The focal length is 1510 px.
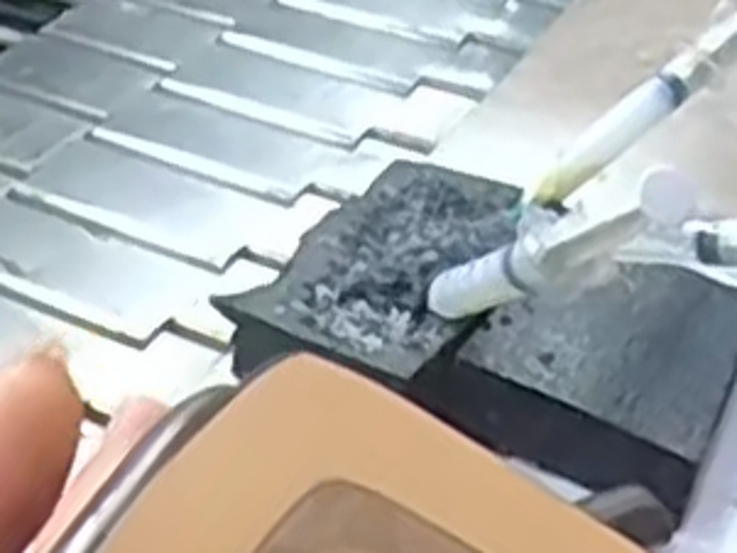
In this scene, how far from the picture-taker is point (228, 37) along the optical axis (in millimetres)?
889

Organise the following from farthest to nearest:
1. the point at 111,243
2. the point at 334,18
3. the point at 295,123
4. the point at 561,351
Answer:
the point at 334,18 > the point at 295,123 > the point at 111,243 > the point at 561,351

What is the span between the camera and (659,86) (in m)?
0.59

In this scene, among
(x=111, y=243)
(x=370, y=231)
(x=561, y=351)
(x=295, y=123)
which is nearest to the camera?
(x=561, y=351)

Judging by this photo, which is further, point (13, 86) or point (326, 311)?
point (13, 86)

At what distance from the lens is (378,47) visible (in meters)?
0.89

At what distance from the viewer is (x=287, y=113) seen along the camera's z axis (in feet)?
2.68

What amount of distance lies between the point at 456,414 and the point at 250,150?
0.993 ft

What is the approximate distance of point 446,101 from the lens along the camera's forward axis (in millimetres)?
823

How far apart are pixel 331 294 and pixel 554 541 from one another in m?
0.36

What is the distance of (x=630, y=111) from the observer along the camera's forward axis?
59.3 centimetres

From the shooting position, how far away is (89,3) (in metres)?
0.91

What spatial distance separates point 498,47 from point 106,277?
32.9cm

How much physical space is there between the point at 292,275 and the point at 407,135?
260mm

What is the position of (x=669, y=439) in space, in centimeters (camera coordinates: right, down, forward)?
(9.7, 5.2, 48.5)

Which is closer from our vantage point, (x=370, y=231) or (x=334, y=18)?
(x=370, y=231)

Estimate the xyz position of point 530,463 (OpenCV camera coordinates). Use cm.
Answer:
(5.5, 6.4, 51.4)

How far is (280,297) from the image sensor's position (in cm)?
53.2

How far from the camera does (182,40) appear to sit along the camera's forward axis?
0.89 metres

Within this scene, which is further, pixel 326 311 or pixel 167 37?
pixel 167 37

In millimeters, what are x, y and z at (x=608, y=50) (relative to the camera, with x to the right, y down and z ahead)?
(120, -113, 758)

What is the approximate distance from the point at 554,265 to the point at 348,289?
0.12 m
